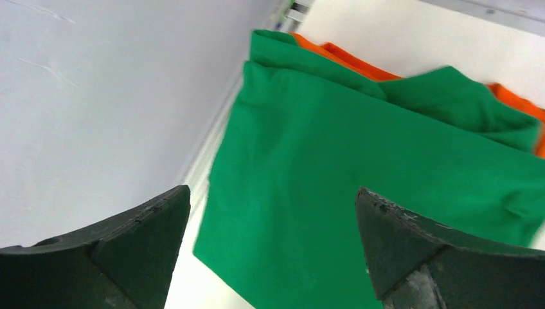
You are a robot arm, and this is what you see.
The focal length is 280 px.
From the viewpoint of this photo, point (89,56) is 21.7 cm away.
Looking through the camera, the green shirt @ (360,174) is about 23.0 cm away.
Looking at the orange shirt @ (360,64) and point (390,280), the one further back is the orange shirt @ (360,64).
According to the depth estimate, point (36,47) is 18.9 cm from the camera.
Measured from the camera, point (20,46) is 18.2 cm away.
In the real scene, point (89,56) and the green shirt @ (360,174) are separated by 23.9 cm, point to point.
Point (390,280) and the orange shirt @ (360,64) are 22.3 cm apart.
